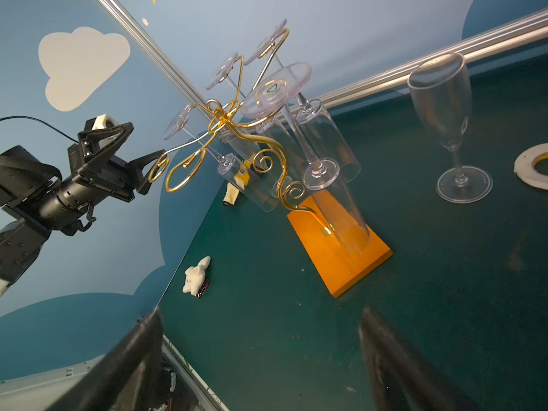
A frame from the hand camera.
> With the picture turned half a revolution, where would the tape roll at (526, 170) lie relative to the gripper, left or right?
left
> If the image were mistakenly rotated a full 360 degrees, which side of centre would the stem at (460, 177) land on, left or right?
right
